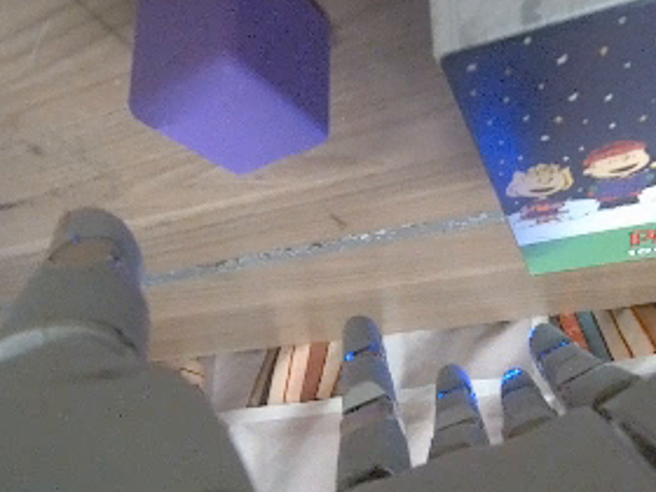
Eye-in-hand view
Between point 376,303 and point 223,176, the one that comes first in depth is point 223,176.
